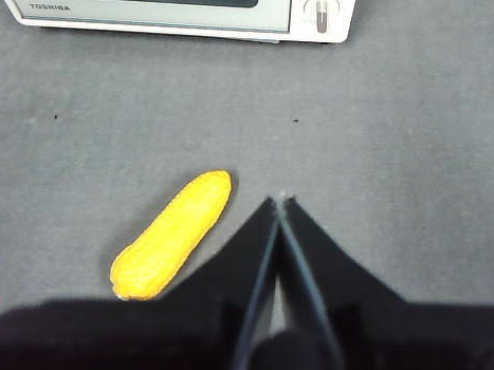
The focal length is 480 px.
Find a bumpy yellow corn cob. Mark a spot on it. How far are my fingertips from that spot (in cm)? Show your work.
Where the fingertips would meet: pixel (282, 207), depth ≈ 13.4 cm
Bumpy yellow corn cob: pixel (151, 260), depth ≈ 37.4 cm
Forward = object depth - fingertip depth = 37.4 - 13.4 = 24.0 cm
Right of the fingertips ≈ -10.3 cm
Down from the fingertips ≈ 8.8 cm
Distance = √(forward² + right² + down²) = √(24.0² + (-10.3)² + 8.8²) = 27.6 cm
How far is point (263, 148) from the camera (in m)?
0.487
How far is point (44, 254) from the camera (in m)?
0.417
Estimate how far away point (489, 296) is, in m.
0.420
